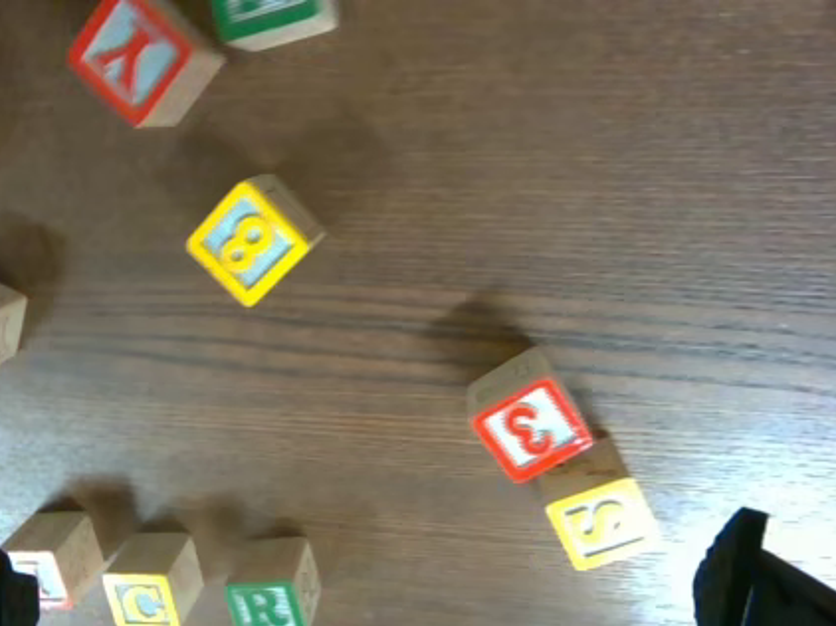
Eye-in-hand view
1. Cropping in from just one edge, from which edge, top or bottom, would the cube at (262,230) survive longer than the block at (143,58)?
Top
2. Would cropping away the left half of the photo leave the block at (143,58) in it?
No
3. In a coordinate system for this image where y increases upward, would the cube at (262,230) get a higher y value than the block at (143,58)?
No
